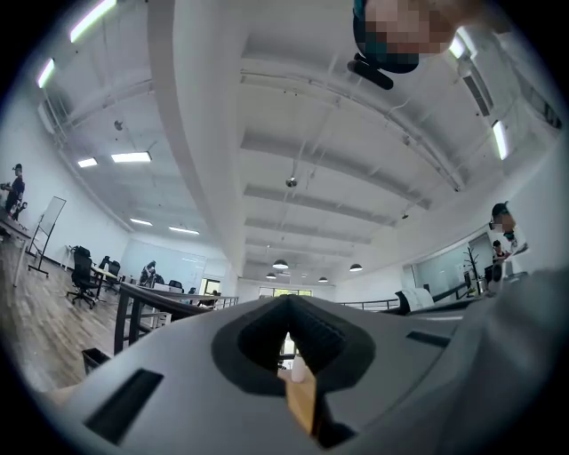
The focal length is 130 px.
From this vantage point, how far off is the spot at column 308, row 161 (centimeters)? 241.8 cm
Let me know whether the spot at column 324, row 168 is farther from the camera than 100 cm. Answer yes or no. yes
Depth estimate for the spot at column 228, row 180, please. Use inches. 87.4 in
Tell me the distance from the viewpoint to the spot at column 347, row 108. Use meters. 1.449 m
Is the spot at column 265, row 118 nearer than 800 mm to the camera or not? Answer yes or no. no
